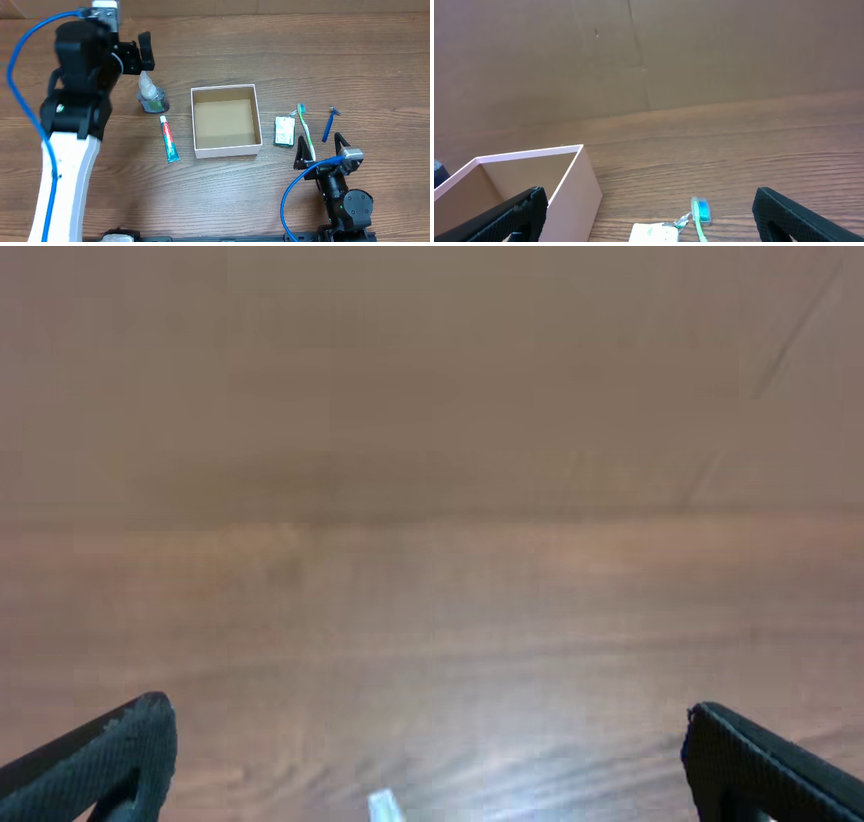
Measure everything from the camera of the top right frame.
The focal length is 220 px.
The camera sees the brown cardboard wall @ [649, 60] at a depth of 22.8 inches.
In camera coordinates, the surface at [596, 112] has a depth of 26.4 inches.
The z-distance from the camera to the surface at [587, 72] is 24.2 inches.
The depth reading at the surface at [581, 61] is 23.7 inches.
